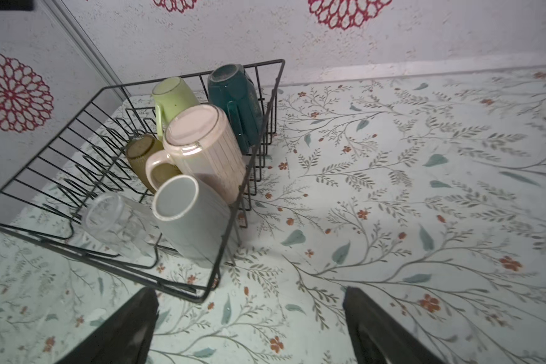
Q1. Tell me how to nudge the arm so it's aiming right at the dark teal mug at (232, 91).
A1. left: 25 millimeters / up: 60 millimeters

Q2. Compute the x-y correction (end-effector frame, no approach) needed to point the gripper at the yellow-green mug at (174, 96).
A2. left: 128 millimeters / up: 48 millimeters

Q3. Along the line the hand is pointing, how far ahead of the fingertips does the yellow-green mug at (174, 96) lie?
A3. 319 millimeters

Q4. How far forward until the jaws are level with the dark teal mug at (232, 91)?
A4. 267 millimeters

